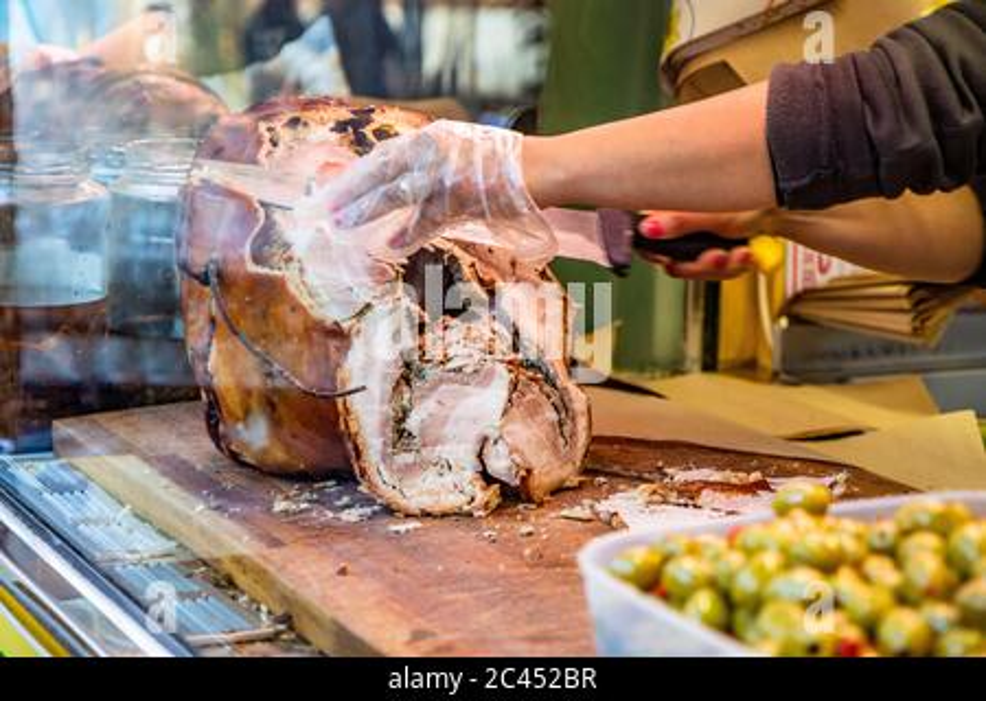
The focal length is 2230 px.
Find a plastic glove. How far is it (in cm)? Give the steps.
Pixel: (443, 191)
Opposite edges: (329, 185), (533, 200)
Size in pixels = √((533 − 329)² + (200 − 185)²) = 205 px
Real size ≈ 12.1 cm
Distance from the camera = focal length × real size ÷ size in pixels = 2230 × 12.1 ÷ 205 = 131.6 cm
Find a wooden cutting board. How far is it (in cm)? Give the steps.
Pixel: (384, 548)
Opposite edges: (62, 456), (897, 489)
Size in pixels = √((897 − 62)² + (489 − 456)²) = 836 px
Real size ≈ 49.1 cm
Distance from the camera = focal length × real size ÷ size in pixels = 2230 × 49.1 ÷ 836 = 131.0 cm
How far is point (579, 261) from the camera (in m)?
1.445
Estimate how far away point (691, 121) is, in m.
1.278
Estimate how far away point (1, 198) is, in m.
1.451
